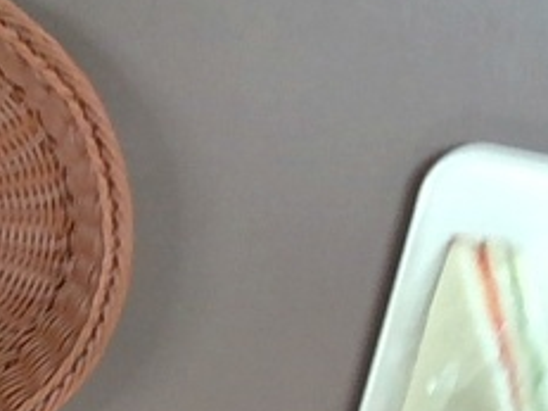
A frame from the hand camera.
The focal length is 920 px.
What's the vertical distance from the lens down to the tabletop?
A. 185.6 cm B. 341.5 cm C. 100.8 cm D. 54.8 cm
D
